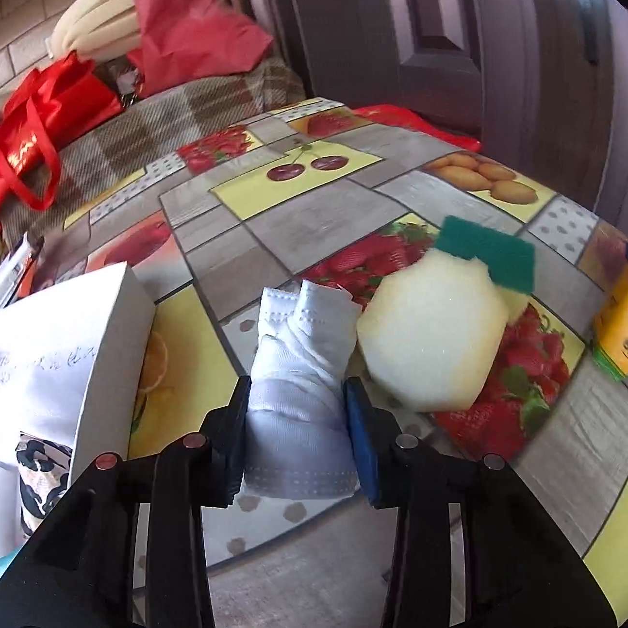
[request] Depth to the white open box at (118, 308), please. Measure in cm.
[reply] approx. 13.9 centimetres
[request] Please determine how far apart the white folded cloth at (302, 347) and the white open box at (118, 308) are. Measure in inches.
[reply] approx. 4.1 inches
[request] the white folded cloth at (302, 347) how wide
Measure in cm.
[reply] approx. 3.4 centimetres
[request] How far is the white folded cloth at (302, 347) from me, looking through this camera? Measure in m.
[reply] approx. 0.105 metres
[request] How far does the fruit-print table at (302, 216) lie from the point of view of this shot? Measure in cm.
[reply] approx. 22.2 centimetres
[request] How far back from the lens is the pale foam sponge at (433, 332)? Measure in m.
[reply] approx. 0.106 metres
